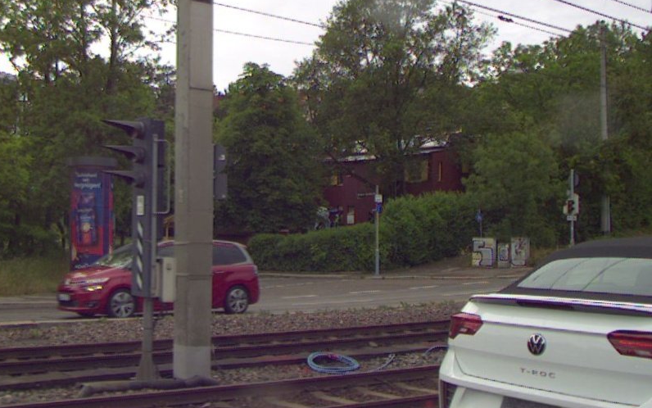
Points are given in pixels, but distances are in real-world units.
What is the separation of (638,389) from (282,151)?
4446 cm

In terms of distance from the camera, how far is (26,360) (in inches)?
424

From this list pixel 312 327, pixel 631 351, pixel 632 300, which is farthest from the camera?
pixel 312 327

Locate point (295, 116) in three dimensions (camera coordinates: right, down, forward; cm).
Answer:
(-207, -537, 5205)

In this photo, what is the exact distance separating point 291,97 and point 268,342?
3602 centimetres

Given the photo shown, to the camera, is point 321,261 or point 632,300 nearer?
point 632,300

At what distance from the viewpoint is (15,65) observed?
3712 centimetres

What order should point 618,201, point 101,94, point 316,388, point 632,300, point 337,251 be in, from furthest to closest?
point 618,201
point 337,251
point 101,94
point 316,388
point 632,300

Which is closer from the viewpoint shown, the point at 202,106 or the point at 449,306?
the point at 449,306

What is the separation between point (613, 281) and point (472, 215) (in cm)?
4597

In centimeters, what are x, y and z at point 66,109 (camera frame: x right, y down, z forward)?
(-1120, -395, 3379)

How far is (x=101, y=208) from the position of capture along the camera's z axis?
82.4 ft

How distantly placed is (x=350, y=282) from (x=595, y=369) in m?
27.9

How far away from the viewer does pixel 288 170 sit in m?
45.3

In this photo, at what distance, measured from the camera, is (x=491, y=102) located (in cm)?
5259

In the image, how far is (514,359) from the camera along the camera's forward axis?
355 centimetres

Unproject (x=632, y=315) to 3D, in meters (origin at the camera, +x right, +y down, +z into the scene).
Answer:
(1.30, 0.46, 3.71)

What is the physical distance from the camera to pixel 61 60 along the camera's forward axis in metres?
36.2

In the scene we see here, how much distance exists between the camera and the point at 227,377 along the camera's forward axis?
966cm

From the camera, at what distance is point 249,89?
46264 mm

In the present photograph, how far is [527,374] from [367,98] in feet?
150

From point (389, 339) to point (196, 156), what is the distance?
604 cm

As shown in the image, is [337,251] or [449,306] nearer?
[449,306]
